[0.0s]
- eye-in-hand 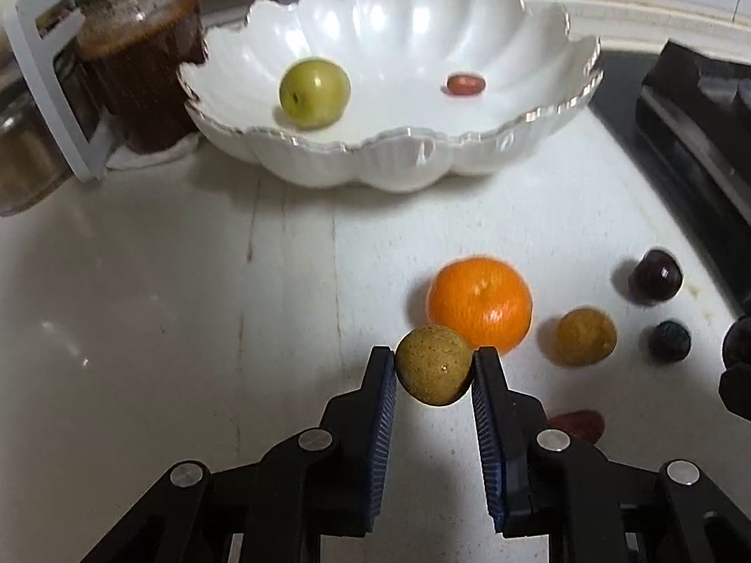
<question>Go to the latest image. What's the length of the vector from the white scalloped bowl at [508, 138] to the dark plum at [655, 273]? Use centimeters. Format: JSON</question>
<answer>{"value_cm": 9.9}</answer>
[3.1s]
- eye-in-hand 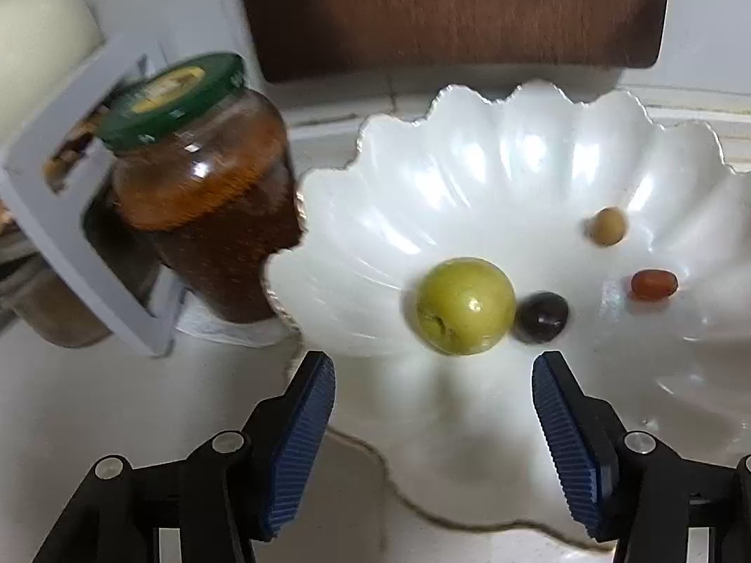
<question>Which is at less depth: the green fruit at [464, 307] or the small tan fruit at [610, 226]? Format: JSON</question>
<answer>{"value": "green fruit"}</answer>
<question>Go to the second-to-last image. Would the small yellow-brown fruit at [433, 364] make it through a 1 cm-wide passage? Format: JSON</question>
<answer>{"value": false}</answer>
